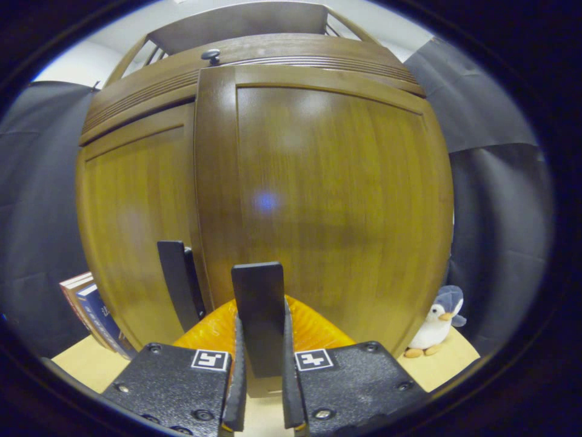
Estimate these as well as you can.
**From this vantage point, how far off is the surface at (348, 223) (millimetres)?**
182 mm.

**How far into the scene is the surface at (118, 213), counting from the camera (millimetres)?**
178 mm.

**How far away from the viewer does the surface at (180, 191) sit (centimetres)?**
17.9 cm.

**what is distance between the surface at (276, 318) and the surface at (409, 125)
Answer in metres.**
0.253 m.

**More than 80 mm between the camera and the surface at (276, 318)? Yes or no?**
Yes.

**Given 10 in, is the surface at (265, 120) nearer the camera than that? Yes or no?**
Yes.

